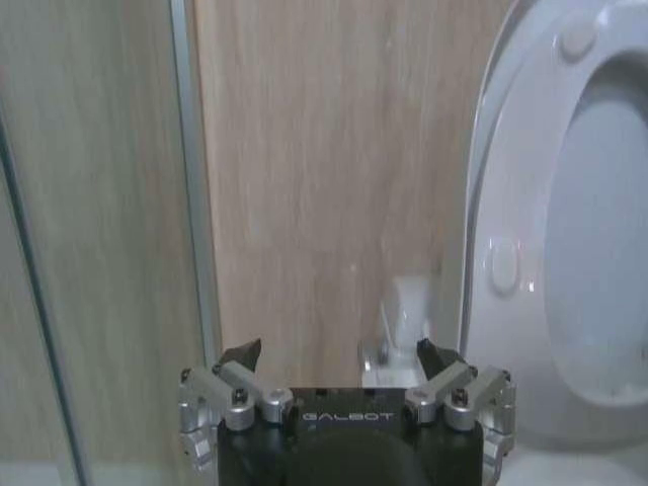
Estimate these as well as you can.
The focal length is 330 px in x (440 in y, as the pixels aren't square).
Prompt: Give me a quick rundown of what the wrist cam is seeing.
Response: It's a bathroom, with a white toilet on the right that has its seat and lid up. Behind it is a light wood-look wall, with a metal-edged panel on the left and some blurry white item low by the wall. The gripper is at the bottom of the frame with its two fingers apart.

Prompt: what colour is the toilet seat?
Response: white

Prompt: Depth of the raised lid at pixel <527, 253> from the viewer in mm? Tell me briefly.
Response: Approximately 363 mm.

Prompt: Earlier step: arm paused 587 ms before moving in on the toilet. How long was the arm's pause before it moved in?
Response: 587 ms

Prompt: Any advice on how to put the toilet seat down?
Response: Push its upper edge forward gently and guide it down slowly so it doesn't slam.

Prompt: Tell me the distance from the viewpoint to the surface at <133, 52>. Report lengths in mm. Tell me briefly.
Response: Approximately 600 mm.

